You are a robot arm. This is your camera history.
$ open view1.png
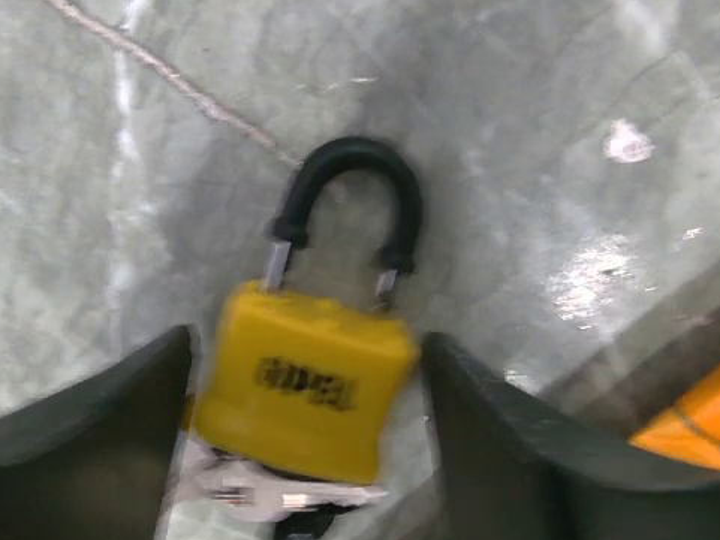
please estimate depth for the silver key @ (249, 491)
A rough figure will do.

0.14 m, roughly.

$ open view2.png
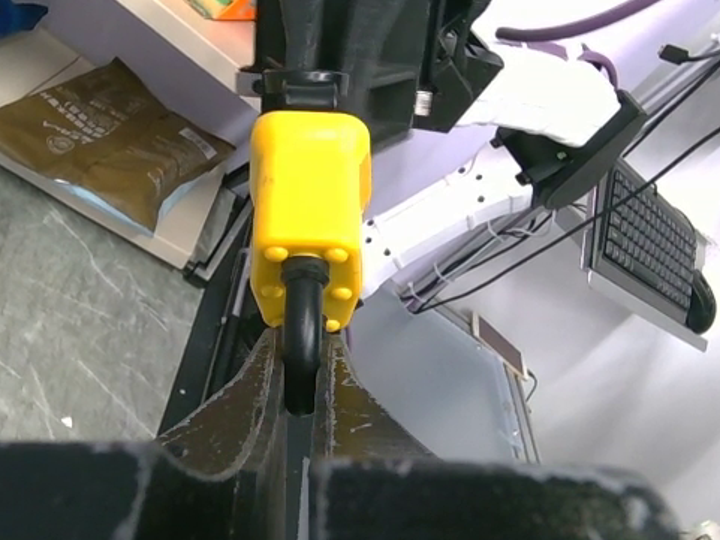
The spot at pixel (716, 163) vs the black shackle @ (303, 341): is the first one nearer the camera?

No.

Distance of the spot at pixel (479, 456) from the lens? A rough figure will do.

Maybe 0.83 m.

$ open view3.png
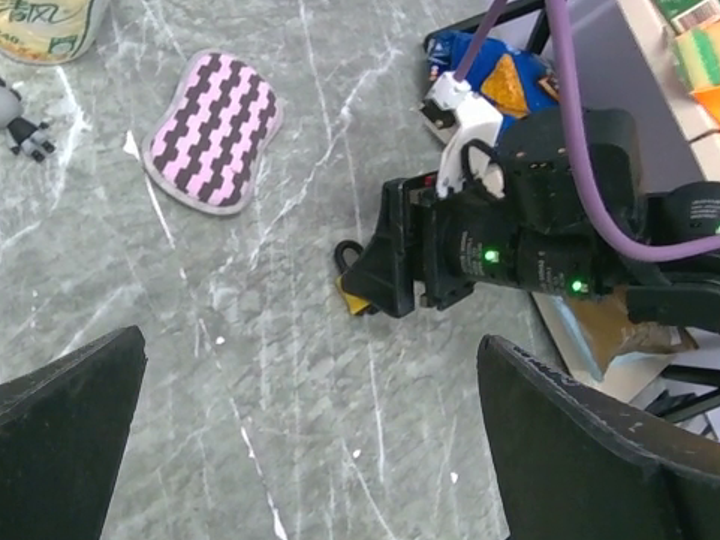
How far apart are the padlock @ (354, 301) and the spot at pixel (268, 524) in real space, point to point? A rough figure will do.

Looks like 0.19 m.

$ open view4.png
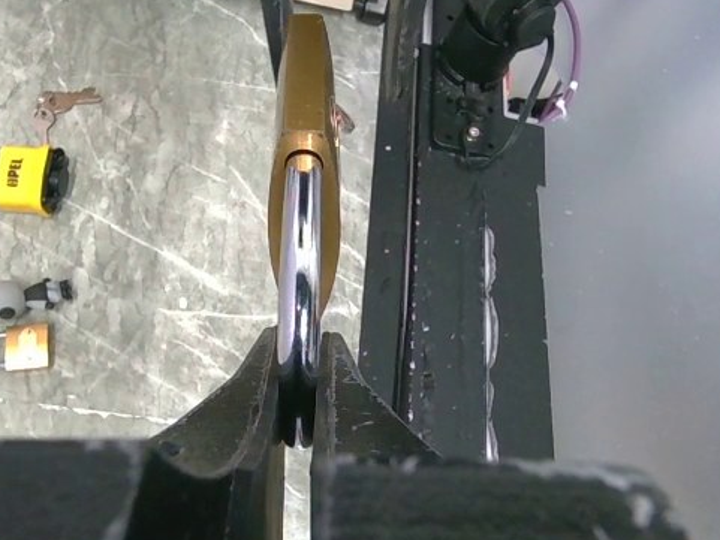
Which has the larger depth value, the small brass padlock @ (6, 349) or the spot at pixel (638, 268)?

The spot at pixel (638, 268) is the more distant one.

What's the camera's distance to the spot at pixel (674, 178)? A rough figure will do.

Looks like 0.59 m.

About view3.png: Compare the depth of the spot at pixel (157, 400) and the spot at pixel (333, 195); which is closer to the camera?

The spot at pixel (157, 400) sits closer.

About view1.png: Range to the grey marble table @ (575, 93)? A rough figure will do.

Roughly 0.13 m from the viewpoint.

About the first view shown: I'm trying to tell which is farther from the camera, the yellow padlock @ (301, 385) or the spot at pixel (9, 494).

I'd go with the yellow padlock @ (301, 385).

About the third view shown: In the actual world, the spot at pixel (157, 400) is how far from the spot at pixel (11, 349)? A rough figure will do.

About 0.10 m, straight-line.

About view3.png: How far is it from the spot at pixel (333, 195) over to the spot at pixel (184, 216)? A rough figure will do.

Just about 0.15 m.

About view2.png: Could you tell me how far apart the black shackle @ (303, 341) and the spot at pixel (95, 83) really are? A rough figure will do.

The distance is about 0.69 m.

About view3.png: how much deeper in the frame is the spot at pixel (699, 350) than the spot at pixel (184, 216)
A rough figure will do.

About 0.36 m further away.

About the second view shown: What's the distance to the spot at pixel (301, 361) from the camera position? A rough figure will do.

About 0.12 m.

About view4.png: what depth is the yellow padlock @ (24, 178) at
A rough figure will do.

I'd say 0.39 m.

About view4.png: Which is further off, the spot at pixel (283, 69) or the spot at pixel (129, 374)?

My answer is the spot at pixel (129, 374).

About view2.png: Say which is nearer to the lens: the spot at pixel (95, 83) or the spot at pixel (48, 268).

The spot at pixel (48, 268) is the nearer one.

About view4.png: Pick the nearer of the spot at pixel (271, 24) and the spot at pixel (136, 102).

The spot at pixel (271, 24) sits closer.

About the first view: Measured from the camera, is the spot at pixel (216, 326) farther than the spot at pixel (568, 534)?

Yes.

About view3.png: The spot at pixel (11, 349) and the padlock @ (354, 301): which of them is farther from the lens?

The padlock @ (354, 301), it's more distant.

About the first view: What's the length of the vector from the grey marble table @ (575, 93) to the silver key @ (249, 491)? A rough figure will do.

Close to 0.12 m.

